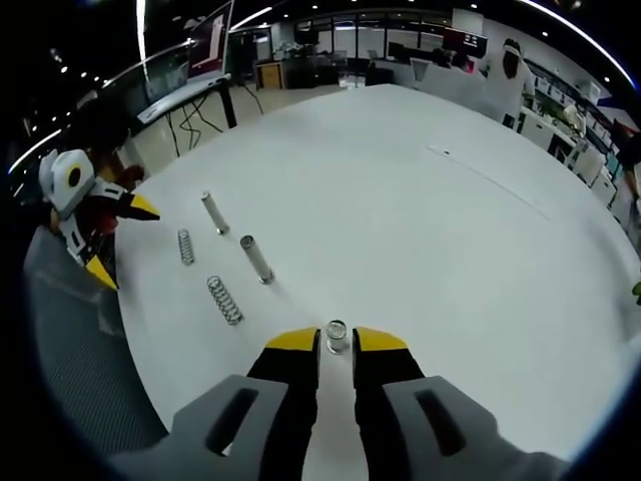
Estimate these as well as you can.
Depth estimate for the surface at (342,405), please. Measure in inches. Looks like 4.9 inches.
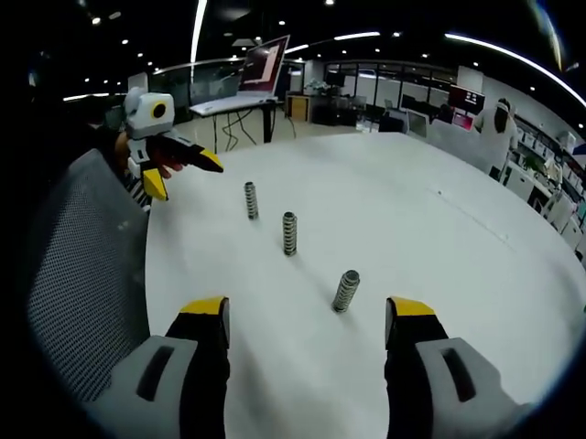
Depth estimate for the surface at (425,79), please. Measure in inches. Looks like 120.7 inches.
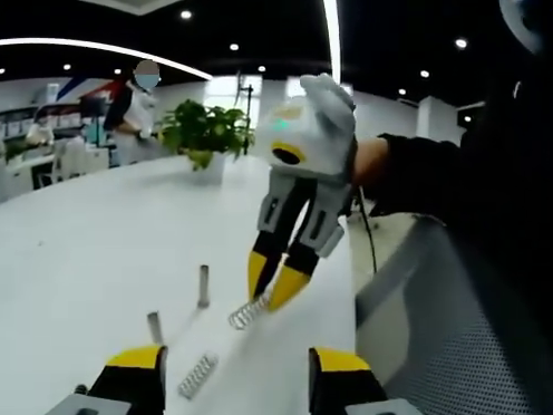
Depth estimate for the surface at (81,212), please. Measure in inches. Looks like 19.2 inches.
